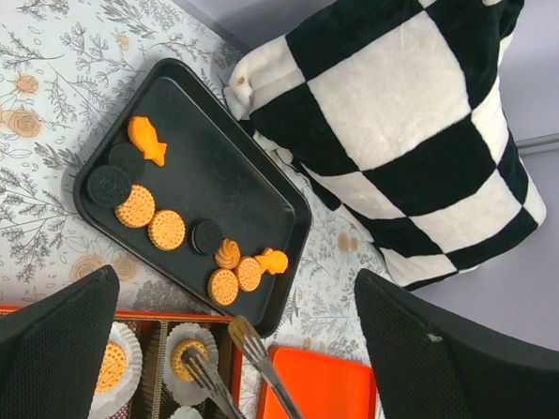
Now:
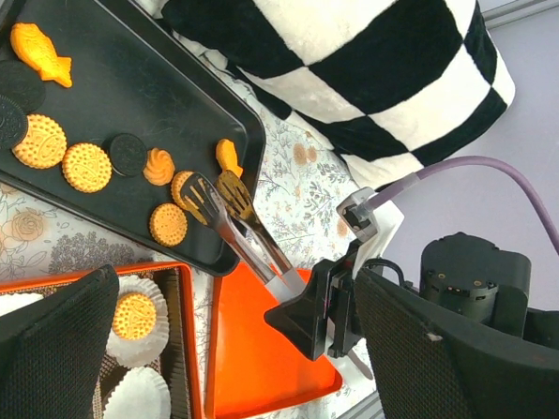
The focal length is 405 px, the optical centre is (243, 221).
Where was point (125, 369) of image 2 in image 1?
[177, 405]
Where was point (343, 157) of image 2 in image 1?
[382, 250]
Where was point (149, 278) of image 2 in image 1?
[207, 329]
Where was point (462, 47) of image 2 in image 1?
[496, 171]
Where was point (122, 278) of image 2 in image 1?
[186, 324]
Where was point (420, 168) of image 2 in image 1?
[453, 270]
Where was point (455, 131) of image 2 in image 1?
[488, 241]
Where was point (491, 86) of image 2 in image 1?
[522, 206]
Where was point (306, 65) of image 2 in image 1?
[360, 170]
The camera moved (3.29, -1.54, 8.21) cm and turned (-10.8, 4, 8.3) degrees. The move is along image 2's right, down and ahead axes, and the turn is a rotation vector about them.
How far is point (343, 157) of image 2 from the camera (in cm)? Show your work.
Same point in image 1: (382, 250)
Lens distortion: small
Corrected for the turn = (382, 250) rotated by (10.8, -4, -8.3) degrees = (349, 156)
Parallax in x = 349 − 343 = 6 px, too small to triangulate
Estimated depth ≈ 75.2 cm
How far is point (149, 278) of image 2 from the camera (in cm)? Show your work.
Same point in image 1: (207, 329)
Lens distortion: small
Corrected for the turn = (207, 329) rotated by (10.8, -4, -8.3) degrees = (190, 257)
Parallax in x = 190 − 149 = 41 px
Pixels from centre = 190 − 243 = -53 px
Depth = (focal length × move right − pixels from centre × move ahead) / parallax = (405 × 3.29 − (-53) × 8.21) / 41 = (1332.45 − (-435.13)) / 41 = 1767.58 / 41 = 43.1 cm
